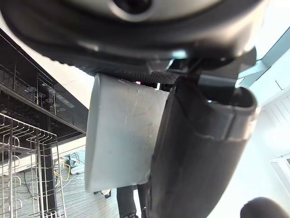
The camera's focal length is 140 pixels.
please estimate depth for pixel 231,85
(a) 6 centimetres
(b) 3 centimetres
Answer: a
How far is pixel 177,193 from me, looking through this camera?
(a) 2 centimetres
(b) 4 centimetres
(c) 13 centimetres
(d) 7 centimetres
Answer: d
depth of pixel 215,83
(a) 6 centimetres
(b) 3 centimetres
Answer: a
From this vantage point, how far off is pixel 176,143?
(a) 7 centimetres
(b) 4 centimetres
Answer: a
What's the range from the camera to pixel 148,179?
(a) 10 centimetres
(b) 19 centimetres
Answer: a
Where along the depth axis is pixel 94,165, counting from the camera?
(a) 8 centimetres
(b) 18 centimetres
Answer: a
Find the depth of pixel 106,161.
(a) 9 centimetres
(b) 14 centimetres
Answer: a
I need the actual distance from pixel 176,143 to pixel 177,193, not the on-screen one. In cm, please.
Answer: 3 centimetres
